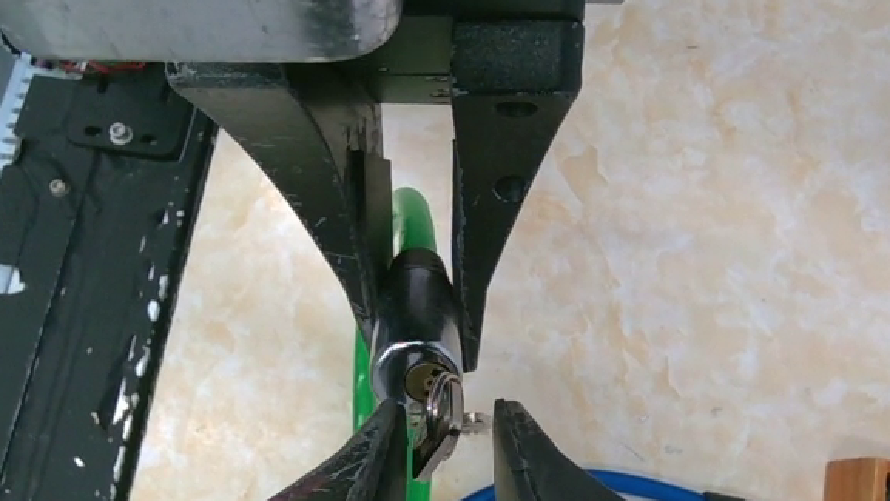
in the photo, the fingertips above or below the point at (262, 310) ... below
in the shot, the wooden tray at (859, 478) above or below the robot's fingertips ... below
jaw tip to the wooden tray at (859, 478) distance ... 0.323 meters
